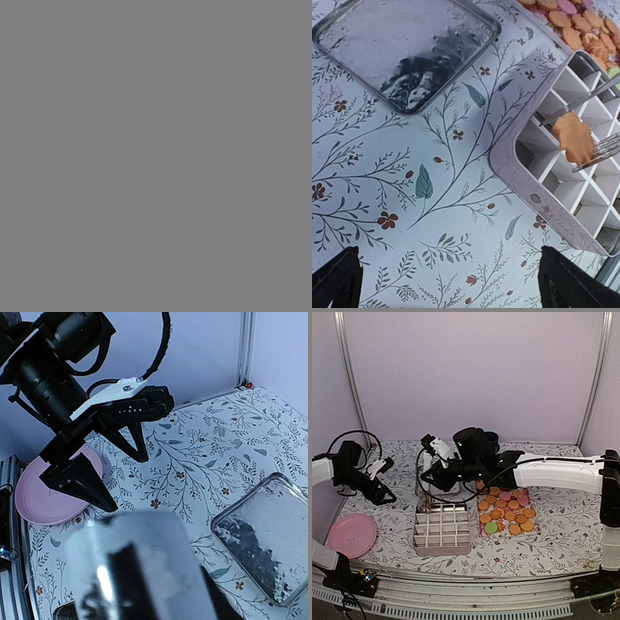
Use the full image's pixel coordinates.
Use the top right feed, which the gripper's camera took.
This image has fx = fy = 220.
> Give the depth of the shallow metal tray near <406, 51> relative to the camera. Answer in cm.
22.3 centimetres
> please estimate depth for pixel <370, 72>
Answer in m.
0.209 metres
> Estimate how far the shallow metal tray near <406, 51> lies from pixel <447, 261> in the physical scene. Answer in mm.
229 millimetres
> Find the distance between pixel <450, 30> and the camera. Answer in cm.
24.2 centimetres
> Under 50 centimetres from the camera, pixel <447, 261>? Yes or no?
Yes
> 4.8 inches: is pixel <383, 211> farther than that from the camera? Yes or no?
Yes
